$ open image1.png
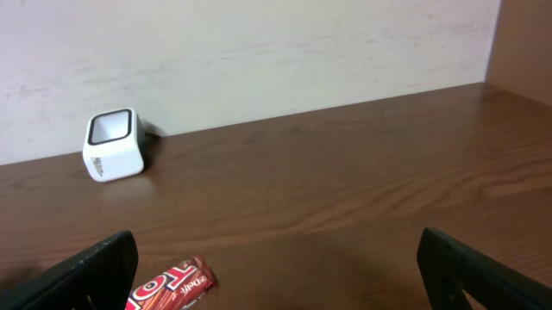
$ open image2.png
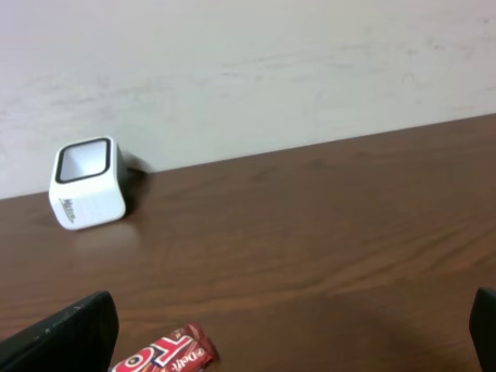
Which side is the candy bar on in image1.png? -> left
